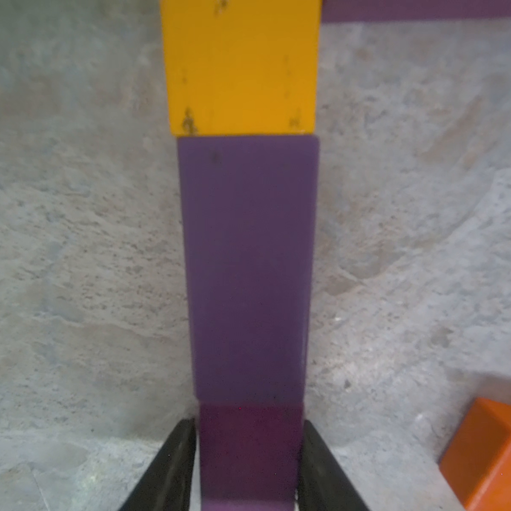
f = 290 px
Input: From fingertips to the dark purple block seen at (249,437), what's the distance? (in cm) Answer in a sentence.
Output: From the end effector fingertips to the dark purple block seen at (249,437) it is 1.9 centimeters.
